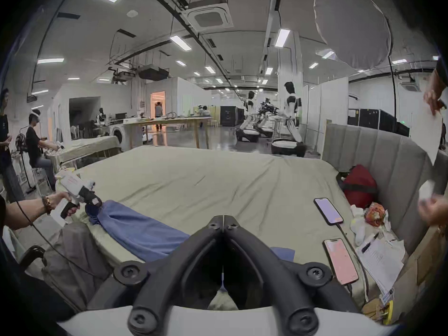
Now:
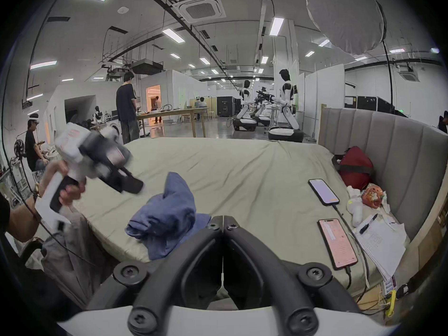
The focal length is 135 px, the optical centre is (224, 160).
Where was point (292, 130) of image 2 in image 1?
[295, 143]
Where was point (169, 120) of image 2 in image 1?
[172, 127]
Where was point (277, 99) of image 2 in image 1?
[281, 112]
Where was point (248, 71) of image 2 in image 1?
[252, 81]
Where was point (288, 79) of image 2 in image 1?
[292, 91]
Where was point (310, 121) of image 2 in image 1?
[313, 134]
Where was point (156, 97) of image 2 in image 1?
[159, 102]
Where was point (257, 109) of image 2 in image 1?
[260, 120]
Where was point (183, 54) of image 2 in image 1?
[189, 62]
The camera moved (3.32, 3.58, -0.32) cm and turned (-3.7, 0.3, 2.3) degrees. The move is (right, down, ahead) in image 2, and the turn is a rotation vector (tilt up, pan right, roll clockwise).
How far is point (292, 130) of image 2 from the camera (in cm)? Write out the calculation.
Match in image 1: (295, 143)
Lens distortion: too large to triangulate
Depth by eye: about 233.3 cm
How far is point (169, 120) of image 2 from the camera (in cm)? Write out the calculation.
Match in image 1: (172, 127)
Lens distortion: too large to triangulate
Depth by eye: about 699.5 cm
